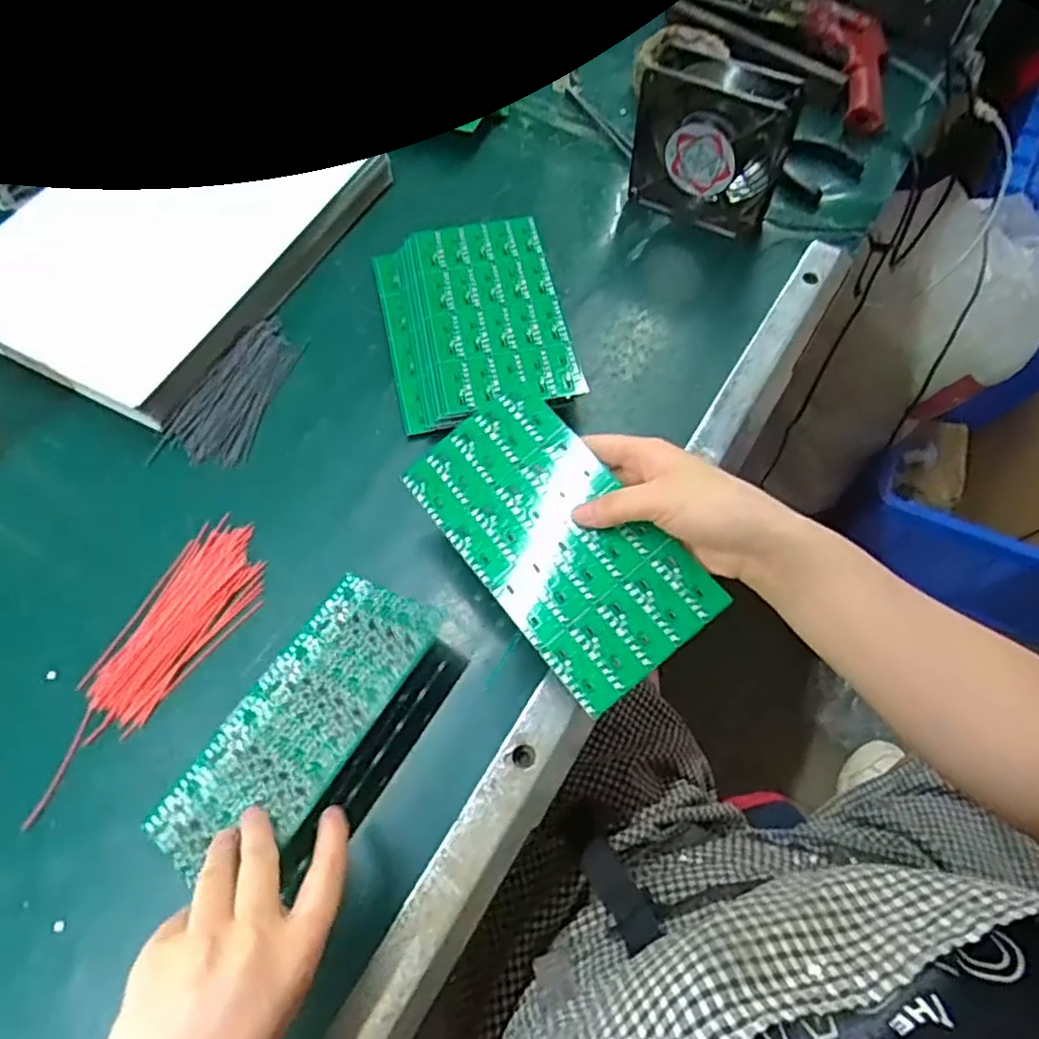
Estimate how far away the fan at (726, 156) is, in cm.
57.3
